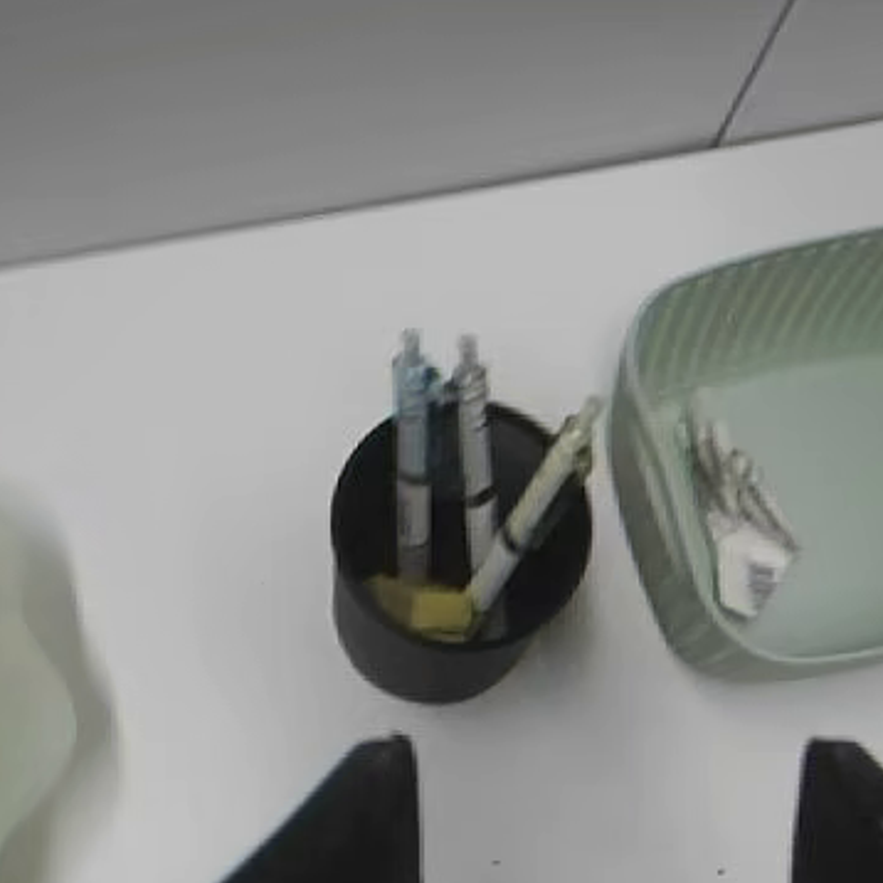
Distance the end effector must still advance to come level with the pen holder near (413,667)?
About 25.0 cm.
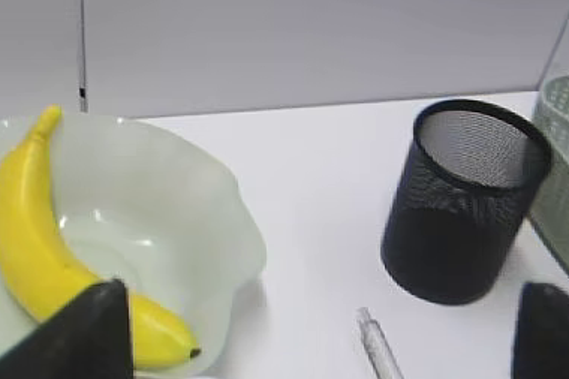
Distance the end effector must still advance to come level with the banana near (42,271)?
About 23.2 cm.
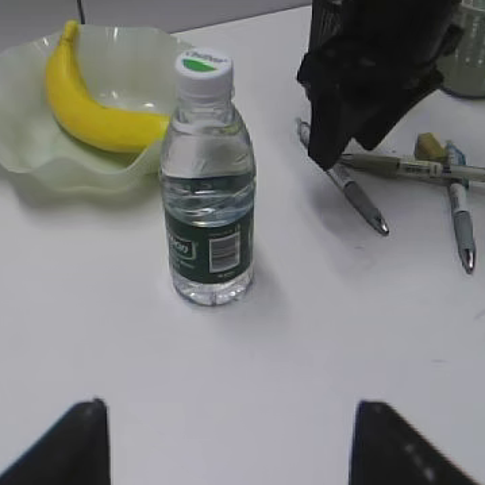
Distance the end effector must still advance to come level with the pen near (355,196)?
About 39.9 cm.
